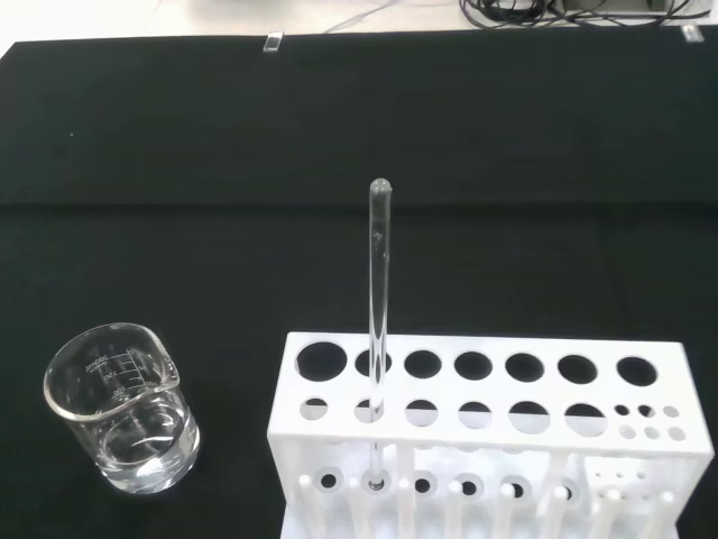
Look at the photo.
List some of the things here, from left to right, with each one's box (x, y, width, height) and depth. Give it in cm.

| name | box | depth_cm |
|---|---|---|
| glass beaker | [44, 323, 156, 171] | 44.6 |
| white test tube rack | [268, 332, 446, 207] | 35.7 |
| glass stirring rod | [369, 179, 23, 312] | 25.7 |

